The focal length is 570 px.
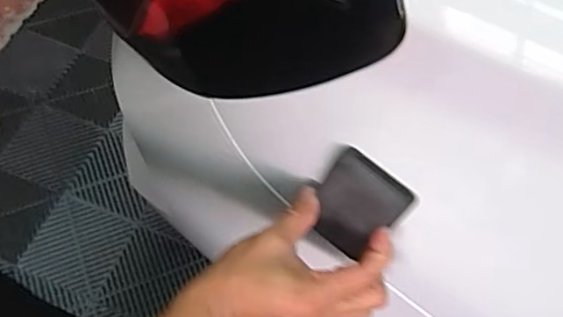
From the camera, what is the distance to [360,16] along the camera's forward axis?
32.8cm

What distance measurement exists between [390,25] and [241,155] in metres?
0.194

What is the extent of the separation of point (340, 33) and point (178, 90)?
0.587ft

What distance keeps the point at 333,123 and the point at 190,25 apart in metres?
0.124

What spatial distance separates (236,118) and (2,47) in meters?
1.355

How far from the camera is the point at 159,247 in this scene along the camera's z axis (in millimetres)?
1301

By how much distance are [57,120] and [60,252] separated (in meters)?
0.350

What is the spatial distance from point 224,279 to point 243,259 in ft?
0.060

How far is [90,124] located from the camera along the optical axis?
1.431 metres

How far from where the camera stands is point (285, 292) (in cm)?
37.8

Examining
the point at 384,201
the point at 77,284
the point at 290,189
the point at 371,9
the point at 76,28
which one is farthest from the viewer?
the point at 76,28

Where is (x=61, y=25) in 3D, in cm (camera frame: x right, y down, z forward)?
(-60.1, -36.5, 155.6)

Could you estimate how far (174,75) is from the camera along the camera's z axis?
18.26 inches

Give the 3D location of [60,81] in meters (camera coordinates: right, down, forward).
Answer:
(-0.574, -0.201, 1.479)

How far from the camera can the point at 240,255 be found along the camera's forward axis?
0.389m

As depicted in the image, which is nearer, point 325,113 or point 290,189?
point 325,113

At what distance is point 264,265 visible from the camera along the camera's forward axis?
1.256ft

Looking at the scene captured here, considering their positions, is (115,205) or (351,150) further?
(115,205)

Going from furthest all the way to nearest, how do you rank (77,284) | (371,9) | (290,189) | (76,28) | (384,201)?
(76,28) > (77,284) > (290,189) > (384,201) > (371,9)

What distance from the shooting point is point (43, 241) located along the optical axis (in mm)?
1279

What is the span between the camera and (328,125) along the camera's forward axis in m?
0.395

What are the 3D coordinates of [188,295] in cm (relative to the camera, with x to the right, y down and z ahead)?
(-6.2, 9.1, 37.7)

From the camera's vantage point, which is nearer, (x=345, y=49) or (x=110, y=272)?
(x=345, y=49)
